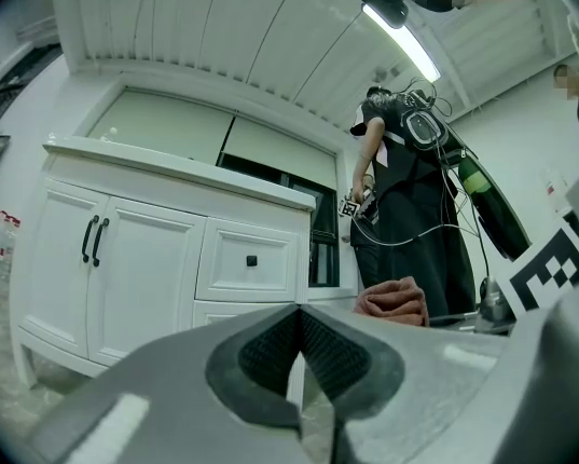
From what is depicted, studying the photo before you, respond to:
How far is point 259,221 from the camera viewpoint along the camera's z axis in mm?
503

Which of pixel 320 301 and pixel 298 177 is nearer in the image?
pixel 320 301

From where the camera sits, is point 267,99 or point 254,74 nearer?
point 254,74

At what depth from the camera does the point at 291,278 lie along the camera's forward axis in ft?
1.672

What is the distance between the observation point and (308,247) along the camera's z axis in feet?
1.874

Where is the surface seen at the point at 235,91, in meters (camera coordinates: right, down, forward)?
(-0.760, -1.921, 1.727)

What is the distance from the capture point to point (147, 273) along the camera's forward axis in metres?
0.333

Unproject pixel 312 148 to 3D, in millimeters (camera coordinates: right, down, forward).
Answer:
(369, -1380, 2461)

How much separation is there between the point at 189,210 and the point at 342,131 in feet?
9.777

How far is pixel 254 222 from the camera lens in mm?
497

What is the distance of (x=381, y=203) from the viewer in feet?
1.743

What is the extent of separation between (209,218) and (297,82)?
7.843 feet

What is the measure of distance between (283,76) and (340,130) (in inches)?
52.84

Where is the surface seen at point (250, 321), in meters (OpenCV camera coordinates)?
(-0.022, 0.050, 0.085)

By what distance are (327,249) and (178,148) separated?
88.35 inches

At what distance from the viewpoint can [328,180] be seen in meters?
2.457

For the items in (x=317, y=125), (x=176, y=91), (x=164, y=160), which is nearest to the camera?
(x=164, y=160)

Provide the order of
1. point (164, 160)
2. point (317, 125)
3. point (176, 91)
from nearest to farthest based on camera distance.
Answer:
point (164, 160), point (176, 91), point (317, 125)

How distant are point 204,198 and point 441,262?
717 millimetres

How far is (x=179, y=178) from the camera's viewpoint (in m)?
0.412

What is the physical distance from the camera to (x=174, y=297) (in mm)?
353

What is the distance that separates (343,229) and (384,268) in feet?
5.928

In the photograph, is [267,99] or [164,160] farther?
[267,99]
